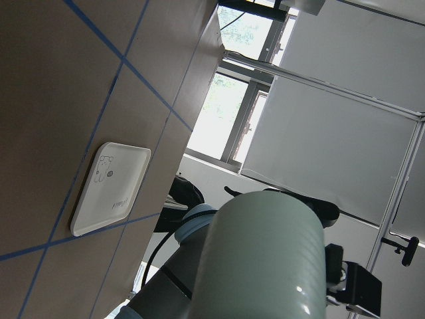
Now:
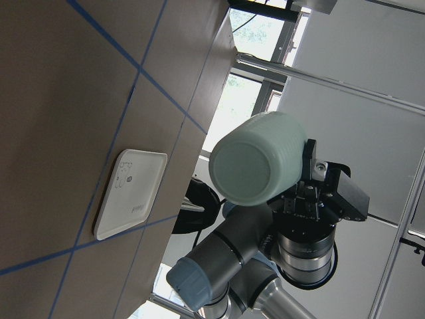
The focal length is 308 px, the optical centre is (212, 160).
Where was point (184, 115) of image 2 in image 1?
[170, 111]
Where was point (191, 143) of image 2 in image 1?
[176, 140]
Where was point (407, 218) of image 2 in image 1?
[388, 219]
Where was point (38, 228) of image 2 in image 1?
[10, 222]
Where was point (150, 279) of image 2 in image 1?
[130, 278]
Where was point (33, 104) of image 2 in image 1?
[5, 89]
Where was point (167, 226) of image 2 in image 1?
[148, 224]
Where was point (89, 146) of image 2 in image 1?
[67, 137]
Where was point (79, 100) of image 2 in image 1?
[56, 88]
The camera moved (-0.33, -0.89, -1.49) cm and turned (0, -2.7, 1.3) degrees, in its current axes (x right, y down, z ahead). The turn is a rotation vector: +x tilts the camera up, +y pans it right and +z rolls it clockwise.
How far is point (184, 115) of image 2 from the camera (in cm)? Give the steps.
Match in image 1: (170, 111)
Lens distortion: small
Corrected for the turn = (170, 111) rotated by (0, 2.7, -1.3) degrees = (184, 112)
Parallax in y = 112 − 115 = -3 px, too small to triangulate
Estimated depth ≈ 102.2 cm
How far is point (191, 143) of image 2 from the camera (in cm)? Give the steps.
Match in image 1: (176, 140)
Lens distortion: small
Corrected for the turn = (176, 140) rotated by (0, 2.7, -1.3) degrees = (190, 141)
Parallax in y = 141 − 143 = -2 px, too small to triangulate
Estimated depth ≈ 121.0 cm
